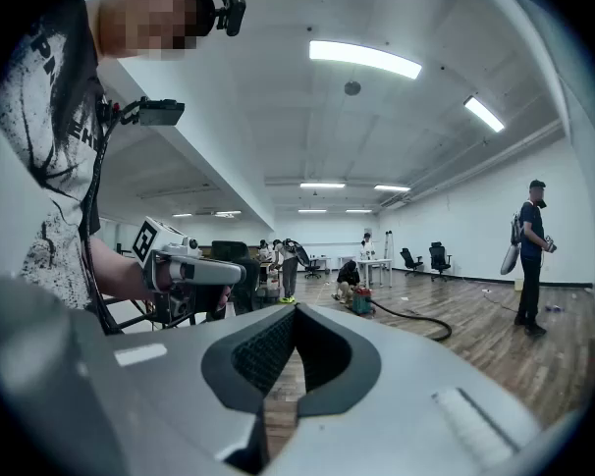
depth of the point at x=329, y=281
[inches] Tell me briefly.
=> The distance between the lens and the point at x=329, y=281 is 197.1 inches.
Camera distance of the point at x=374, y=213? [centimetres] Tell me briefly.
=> The depth of the point at x=374, y=213 is 642.9 centimetres.
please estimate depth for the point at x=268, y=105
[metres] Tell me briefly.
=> The distance from the camera to the point at x=268, y=105 is 2.276 metres.
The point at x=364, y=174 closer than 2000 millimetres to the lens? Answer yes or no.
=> no
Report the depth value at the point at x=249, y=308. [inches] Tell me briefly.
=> Seen from the camera, the point at x=249, y=308 lies at a depth of 50.7 inches.
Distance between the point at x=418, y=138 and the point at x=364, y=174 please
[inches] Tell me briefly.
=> Measured point to point, the point at x=418, y=138 and the point at x=364, y=174 are 79.3 inches apart.
